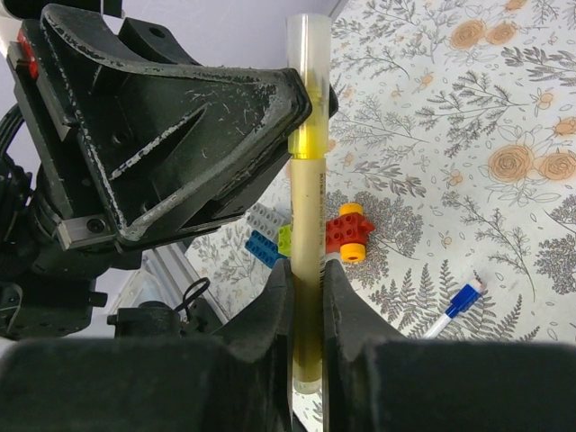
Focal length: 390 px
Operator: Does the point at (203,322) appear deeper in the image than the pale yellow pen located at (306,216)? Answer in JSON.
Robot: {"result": true}
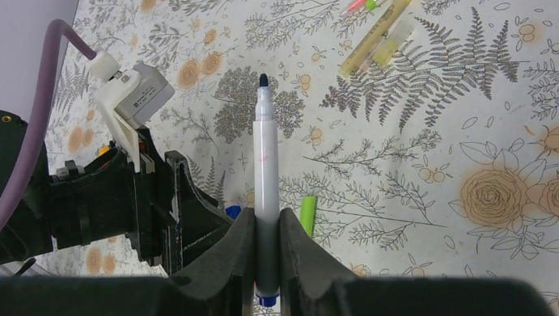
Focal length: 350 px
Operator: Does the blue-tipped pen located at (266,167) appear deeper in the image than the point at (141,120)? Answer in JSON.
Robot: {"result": false}
